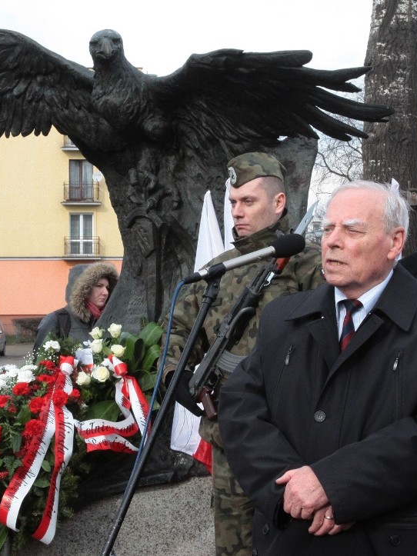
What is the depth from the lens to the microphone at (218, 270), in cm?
233.2
